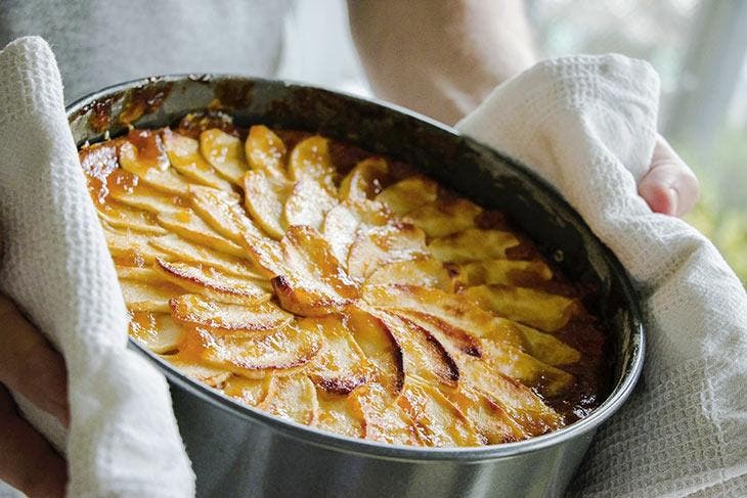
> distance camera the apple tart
55.9 cm
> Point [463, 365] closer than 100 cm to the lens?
yep
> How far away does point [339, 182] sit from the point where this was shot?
65.0 cm
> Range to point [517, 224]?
64.3 cm
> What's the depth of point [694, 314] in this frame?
52.9 cm
